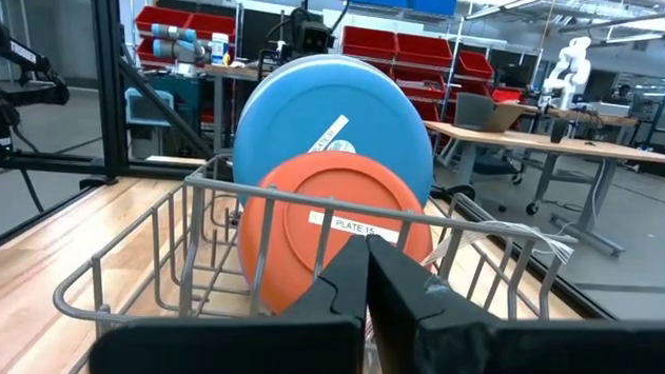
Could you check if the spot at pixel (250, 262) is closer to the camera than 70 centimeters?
yes

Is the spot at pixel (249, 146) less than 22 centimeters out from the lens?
no

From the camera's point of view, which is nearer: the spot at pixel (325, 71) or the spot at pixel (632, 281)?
the spot at pixel (325, 71)

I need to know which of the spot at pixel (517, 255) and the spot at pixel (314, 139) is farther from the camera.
the spot at pixel (517, 255)

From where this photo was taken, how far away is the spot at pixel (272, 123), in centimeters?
42.3 centimeters

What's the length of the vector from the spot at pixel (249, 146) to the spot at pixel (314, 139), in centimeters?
8.2 centimeters

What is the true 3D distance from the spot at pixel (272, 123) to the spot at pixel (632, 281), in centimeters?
272.5 centimeters

